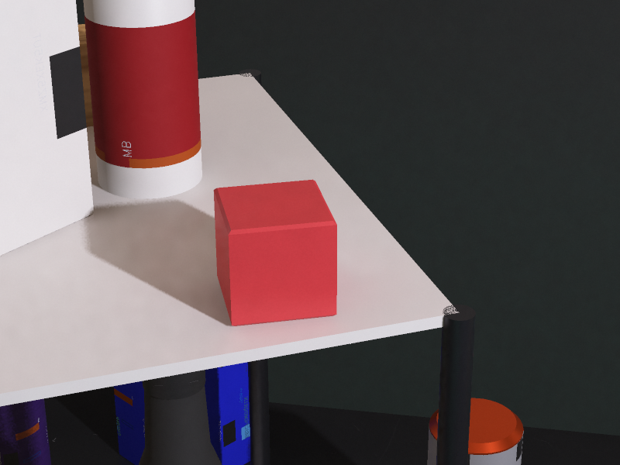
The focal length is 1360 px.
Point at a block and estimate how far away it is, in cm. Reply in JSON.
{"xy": [276, 252], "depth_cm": 49.7}
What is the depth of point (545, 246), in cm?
128.2
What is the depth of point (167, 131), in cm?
59.9
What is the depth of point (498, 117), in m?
1.23
